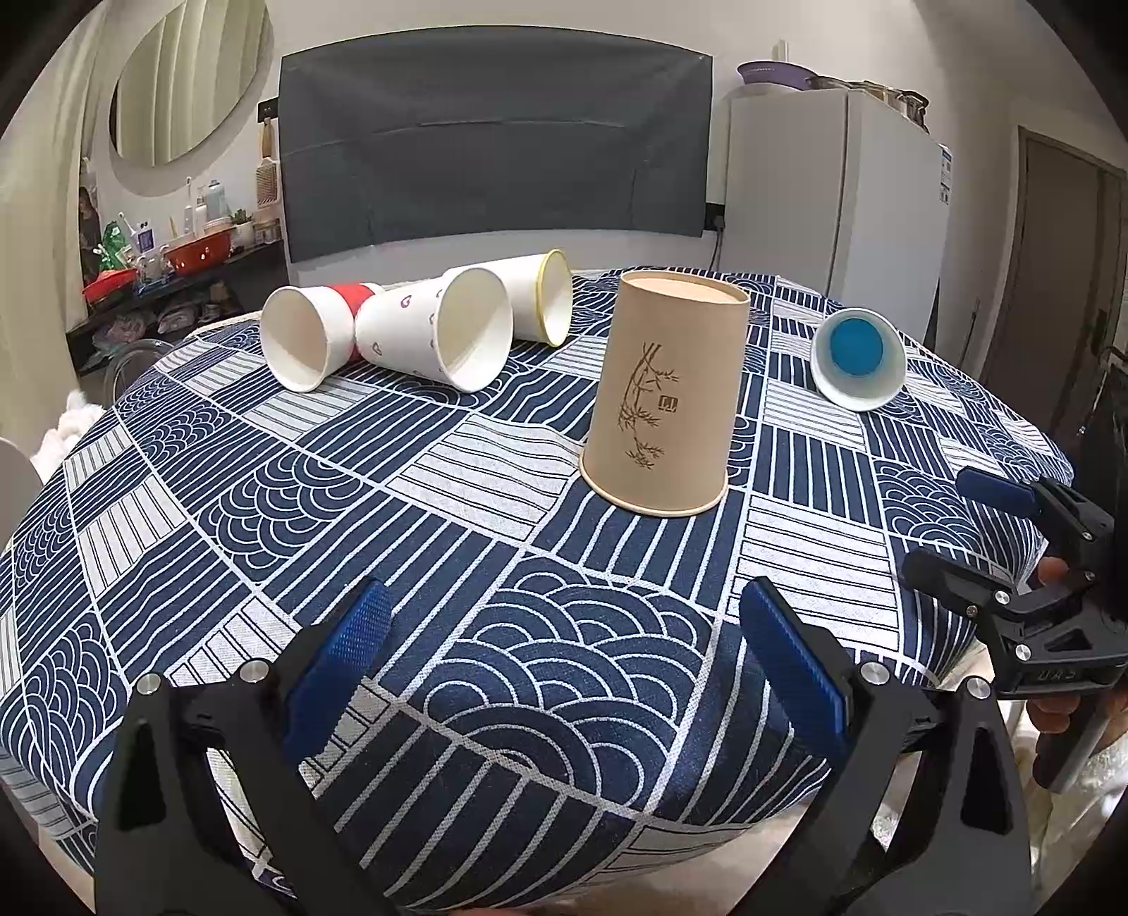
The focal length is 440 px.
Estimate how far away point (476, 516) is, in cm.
17.1
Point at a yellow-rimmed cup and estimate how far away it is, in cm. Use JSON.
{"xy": [538, 281], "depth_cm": 26.9}
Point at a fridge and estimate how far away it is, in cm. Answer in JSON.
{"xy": [840, 192], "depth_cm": 67.0}
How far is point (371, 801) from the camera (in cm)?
7.7
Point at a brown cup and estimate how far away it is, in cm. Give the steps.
Position in the image: (656, 453)
Edges: (599, 381), (736, 407)
Size in the image = sqrt((736 - 599)^2 + (407 - 381)^2) = 139 px
True size: about 5.5 cm
Depth = focal length * true size / size in the image = 440 * 5.5 / 139 = 17.4 cm
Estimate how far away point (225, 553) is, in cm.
14.0
